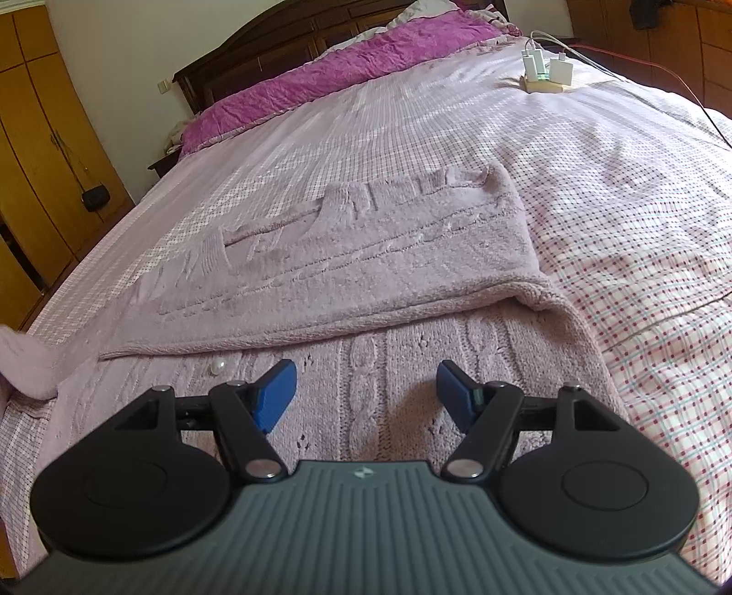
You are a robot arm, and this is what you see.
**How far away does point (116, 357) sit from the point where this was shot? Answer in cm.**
about 28.8 centimetres

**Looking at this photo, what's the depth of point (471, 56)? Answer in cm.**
about 112.9 centimetres

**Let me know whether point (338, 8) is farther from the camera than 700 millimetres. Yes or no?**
yes

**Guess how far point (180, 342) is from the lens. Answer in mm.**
about 258 millimetres

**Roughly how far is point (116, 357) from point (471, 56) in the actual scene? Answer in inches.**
about 58.7 inches

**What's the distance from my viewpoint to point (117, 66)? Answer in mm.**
about 1602 millimetres

